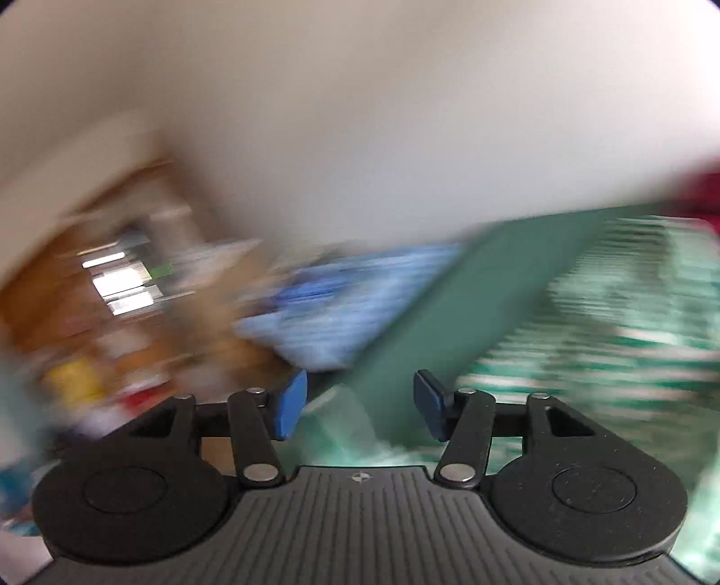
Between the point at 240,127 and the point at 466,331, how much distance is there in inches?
50.93

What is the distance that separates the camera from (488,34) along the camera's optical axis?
1.604 feet

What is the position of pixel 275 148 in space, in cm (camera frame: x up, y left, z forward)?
(61.0, 30.0, 120.6)

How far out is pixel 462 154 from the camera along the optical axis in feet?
2.41

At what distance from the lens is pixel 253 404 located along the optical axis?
0.09m

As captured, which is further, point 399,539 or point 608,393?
point 608,393

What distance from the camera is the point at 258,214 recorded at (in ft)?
5.30

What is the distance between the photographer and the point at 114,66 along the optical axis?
1.41m

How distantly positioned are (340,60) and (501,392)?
90.8 centimetres

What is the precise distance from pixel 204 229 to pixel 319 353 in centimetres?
182.2

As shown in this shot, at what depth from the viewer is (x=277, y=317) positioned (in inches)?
40.11

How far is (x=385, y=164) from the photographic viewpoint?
921 mm

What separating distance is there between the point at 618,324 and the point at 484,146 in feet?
1.72

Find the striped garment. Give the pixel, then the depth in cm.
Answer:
(630, 342), 29.8 cm

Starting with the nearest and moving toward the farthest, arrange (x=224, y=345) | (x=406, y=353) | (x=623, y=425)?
(x=623, y=425) < (x=406, y=353) < (x=224, y=345)

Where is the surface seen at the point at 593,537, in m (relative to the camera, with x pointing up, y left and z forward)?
(-0.038, -0.040, 0.034)

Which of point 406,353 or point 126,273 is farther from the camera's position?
point 126,273

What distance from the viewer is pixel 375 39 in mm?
660
